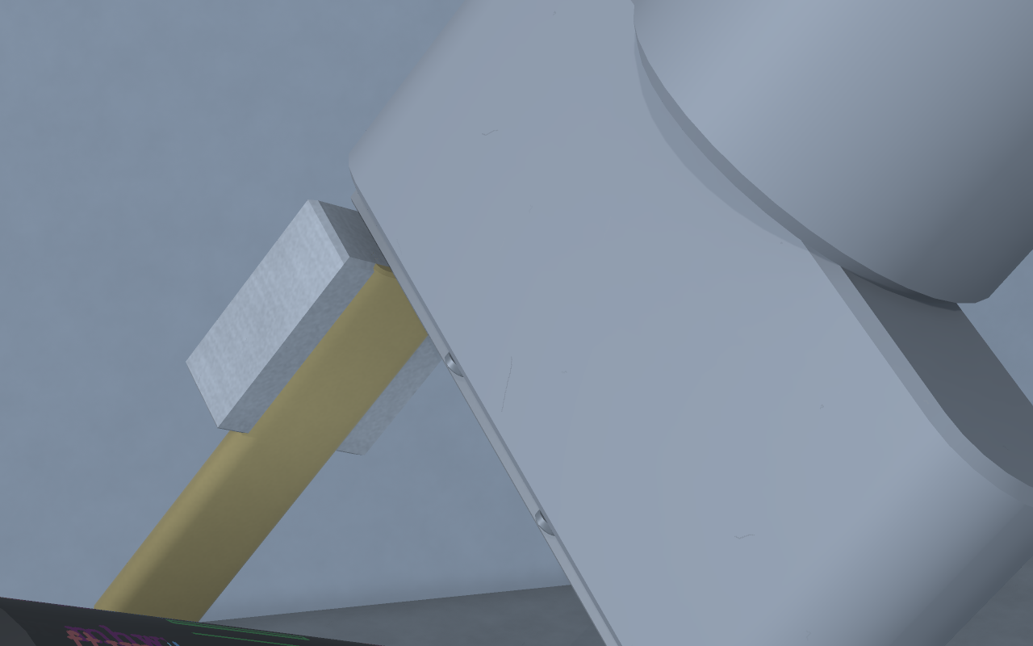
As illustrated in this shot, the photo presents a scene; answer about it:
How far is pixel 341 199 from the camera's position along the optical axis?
3428 mm

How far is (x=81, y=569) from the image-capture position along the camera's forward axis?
137.89 inches

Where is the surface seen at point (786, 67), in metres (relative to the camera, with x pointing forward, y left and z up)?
(0.369, -0.036, 0.034)

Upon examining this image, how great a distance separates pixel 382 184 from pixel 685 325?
0.242 ft

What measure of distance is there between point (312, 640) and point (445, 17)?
293.2 centimetres

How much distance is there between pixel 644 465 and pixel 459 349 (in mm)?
45

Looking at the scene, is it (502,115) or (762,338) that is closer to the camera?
(762,338)

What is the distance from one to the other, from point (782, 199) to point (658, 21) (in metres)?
0.033

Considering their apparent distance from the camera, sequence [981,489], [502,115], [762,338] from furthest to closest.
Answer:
[502,115]
[762,338]
[981,489]

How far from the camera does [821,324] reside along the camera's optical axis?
1.241ft

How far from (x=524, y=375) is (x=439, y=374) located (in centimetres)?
311.7

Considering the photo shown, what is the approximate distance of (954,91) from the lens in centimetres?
36.3

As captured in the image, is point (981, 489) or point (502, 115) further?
point (502, 115)

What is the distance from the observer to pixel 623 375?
1.322 ft

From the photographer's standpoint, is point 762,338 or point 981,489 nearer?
point 981,489

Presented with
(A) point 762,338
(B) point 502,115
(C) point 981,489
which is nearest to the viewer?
(C) point 981,489

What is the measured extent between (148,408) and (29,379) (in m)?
0.154

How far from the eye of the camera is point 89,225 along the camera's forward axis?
3364 millimetres

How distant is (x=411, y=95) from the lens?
448 mm

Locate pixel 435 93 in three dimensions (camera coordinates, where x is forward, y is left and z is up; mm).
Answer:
(444, 13, 37)

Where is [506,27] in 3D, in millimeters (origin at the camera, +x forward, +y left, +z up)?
(434, 2, 46)

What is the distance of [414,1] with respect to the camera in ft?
11.057

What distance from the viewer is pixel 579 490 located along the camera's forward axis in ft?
1.330
